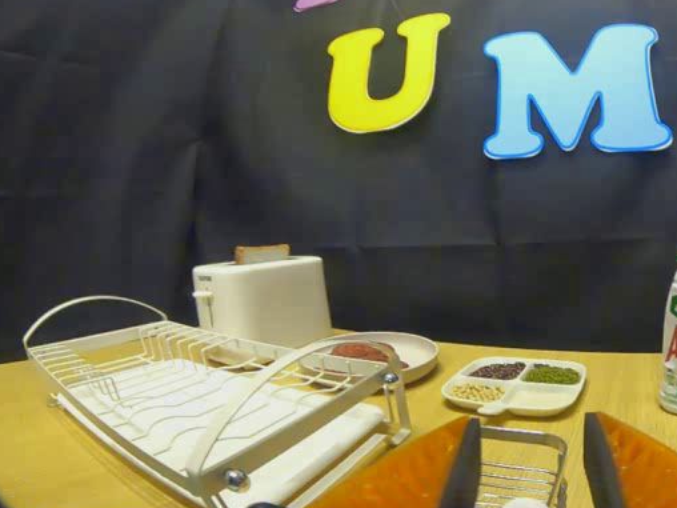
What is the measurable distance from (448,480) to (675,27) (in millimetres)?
901

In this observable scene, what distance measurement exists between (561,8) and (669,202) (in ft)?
1.657

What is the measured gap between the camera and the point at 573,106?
660 millimetres

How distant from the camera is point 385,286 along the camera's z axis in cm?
89.7

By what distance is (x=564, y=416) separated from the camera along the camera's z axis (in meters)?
0.363

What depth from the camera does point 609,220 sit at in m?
0.633

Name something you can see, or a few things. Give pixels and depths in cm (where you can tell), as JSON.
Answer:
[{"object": "white wire dish rack", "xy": [207, 392]}, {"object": "white toaster", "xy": [264, 296], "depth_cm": 65.8}]

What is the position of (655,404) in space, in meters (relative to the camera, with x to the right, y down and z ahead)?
(0.304, 0.187, 0.335)

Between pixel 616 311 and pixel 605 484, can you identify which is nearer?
pixel 605 484

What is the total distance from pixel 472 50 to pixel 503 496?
0.869m

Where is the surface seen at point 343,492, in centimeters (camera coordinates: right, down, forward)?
(-0.6, 6.9, 9.9)

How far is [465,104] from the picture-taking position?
0.786 m

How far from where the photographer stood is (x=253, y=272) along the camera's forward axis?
645mm

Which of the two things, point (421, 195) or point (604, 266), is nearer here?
point (604, 266)

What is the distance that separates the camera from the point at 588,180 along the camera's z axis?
652 mm

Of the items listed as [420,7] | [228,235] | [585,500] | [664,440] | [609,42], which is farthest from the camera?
[228,235]

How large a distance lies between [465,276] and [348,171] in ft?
1.205

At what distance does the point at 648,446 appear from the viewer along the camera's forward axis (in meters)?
0.090
